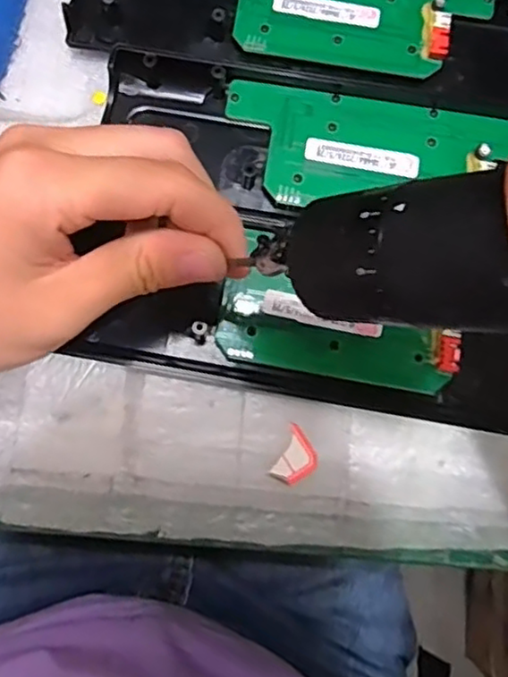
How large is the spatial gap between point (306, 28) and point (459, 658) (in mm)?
1016

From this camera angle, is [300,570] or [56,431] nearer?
[56,431]

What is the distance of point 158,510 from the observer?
0.278 meters

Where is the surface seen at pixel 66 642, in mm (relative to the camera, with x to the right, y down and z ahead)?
(-102, 160, 382)

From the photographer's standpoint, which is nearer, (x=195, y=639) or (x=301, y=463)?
(x=301, y=463)

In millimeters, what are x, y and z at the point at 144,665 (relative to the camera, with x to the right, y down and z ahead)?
(-58, 166, 373)

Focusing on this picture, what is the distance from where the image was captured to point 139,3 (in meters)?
0.283

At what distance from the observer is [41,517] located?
0.901 feet

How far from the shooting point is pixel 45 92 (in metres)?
0.282

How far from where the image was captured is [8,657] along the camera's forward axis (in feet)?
1.241

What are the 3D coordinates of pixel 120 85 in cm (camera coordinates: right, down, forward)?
(-6.1, -11.5, 27.8)

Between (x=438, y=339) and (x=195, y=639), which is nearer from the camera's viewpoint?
(x=438, y=339)

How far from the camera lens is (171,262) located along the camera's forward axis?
0.204 metres

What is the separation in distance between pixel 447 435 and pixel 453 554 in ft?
0.149

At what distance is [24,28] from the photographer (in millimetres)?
282

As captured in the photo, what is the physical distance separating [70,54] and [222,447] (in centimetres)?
19.1

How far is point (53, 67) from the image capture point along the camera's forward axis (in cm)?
28.3

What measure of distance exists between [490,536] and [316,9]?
23.7 cm

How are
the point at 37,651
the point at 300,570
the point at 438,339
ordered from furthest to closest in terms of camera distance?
the point at 300,570
the point at 37,651
the point at 438,339

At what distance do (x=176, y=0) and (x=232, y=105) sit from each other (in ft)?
0.204

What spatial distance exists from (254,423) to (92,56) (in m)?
0.183

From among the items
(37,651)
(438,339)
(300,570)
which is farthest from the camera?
(300,570)

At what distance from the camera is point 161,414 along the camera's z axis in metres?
0.275
